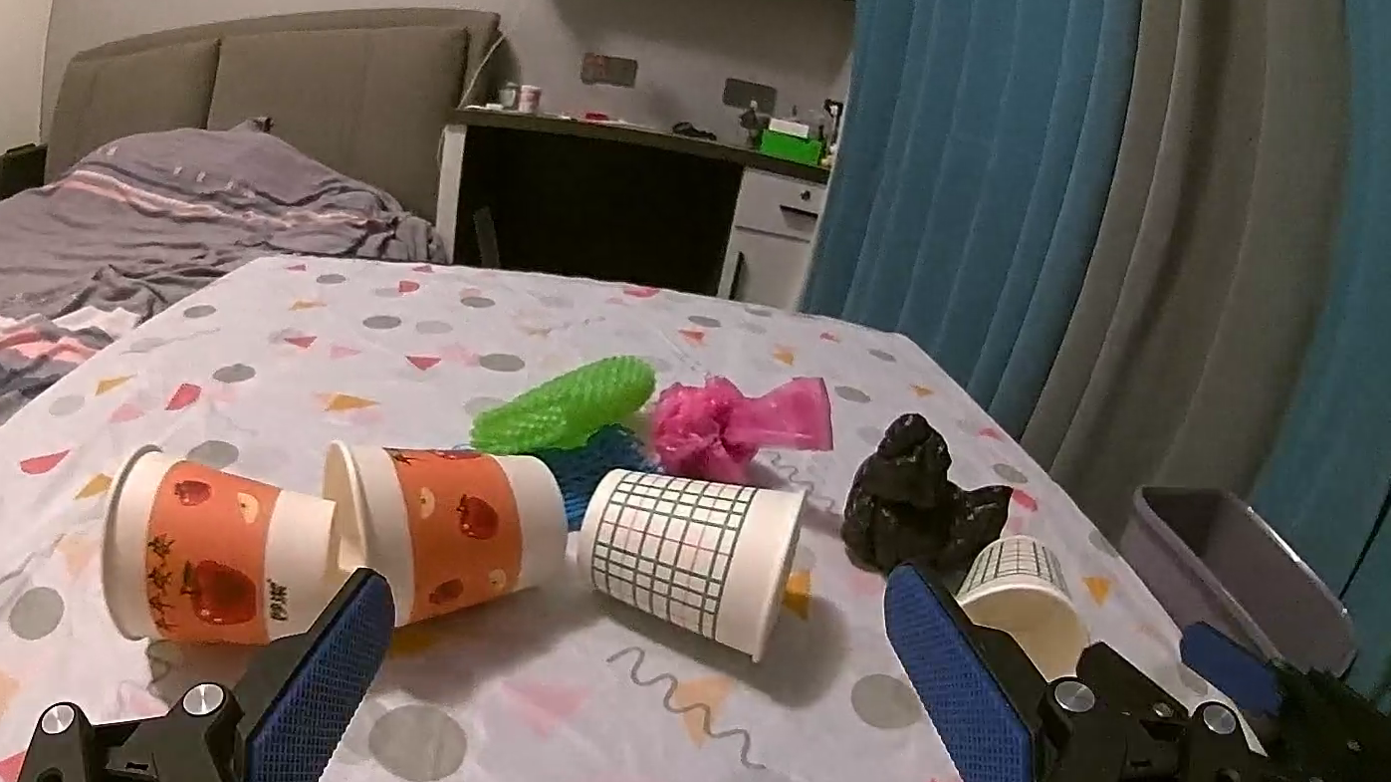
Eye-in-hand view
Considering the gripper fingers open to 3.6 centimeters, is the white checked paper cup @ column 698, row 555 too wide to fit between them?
yes
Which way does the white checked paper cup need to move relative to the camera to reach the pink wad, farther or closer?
farther
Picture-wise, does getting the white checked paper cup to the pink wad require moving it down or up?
up
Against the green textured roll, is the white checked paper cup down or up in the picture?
down
